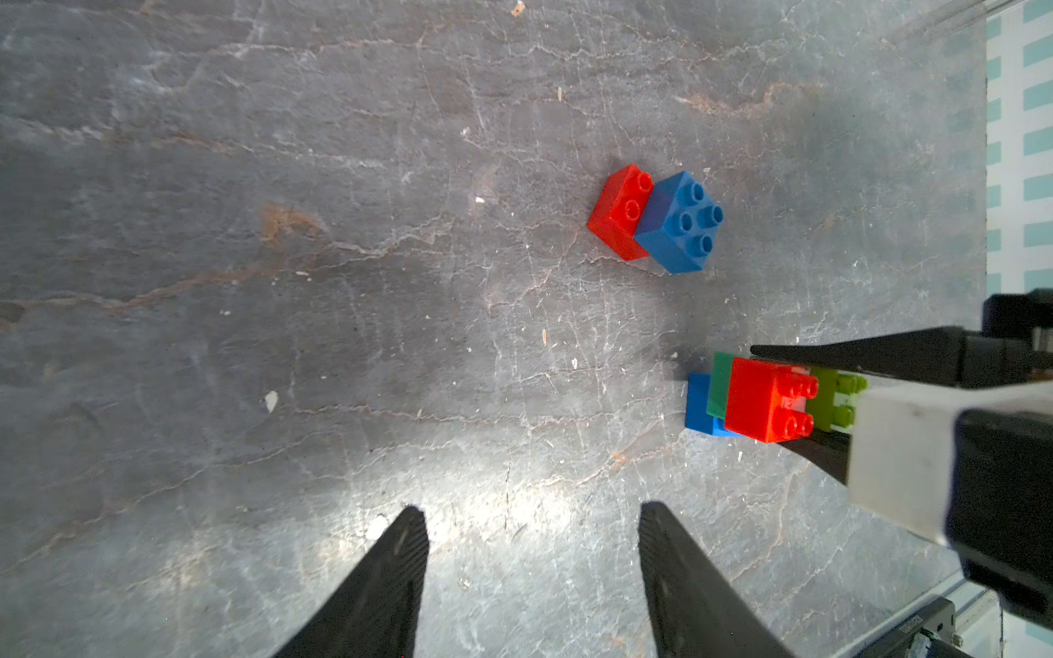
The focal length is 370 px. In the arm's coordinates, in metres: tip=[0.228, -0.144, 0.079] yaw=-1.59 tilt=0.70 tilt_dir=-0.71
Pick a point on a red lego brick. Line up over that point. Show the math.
Red lego brick: pixel (627, 190)
Where the gripper would land: (452, 455)
Error right in the image ≈ 0.079 m
Error up in the image ≈ 0.114 m
Image right, in the arm's axes = (cos(yaw), sin(yaw)) = (cos(-1.59), sin(-1.59)) = (-0.019, -1.000)
Image up, in the arm's axes = (-sin(yaw), cos(yaw)) = (1.000, -0.019)
Move = error right × image right + error up × image up = 0.079 × (-0.019, -1.000) + 0.114 × (1.000, -0.019) = (0.112, -0.081) m
Goal = tip + move = (0.228, -0.144) + (0.112, -0.081) = (0.340, -0.225) m
Length of the move = √(0.112² + (-0.081)²) = 0.138 m
Already lined up (within 0.02 m)? 0.138 ≥ 0.02, so no
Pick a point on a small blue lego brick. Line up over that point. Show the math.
Small blue lego brick: pixel (681, 220)
Where the gripper would land: (452, 455)
Error right in the image ≈ 0.089 m
Error up in the image ≈ 0.095 m
Image right, in the arm's axes = (cos(yaw), sin(yaw)) = (cos(-1.59), sin(-1.59)) = (-0.019, -1.000)
Image up, in the arm's axes = (-sin(yaw), cos(yaw)) = (1.000, -0.019)
Move = error right × image right + error up × image up = 0.089 × (-0.019, -1.000) + 0.095 × (1.000, -0.019) = (0.093, -0.091) m
Goal = tip + move = (0.228, -0.144) + (0.093, -0.091) = (0.321, -0.235) m
Length of the move = √(0.093² + (-0.091)²) = 0.130 m
Already lined up (within 0.02 m)? 0.130 ≥ 0.02, so no
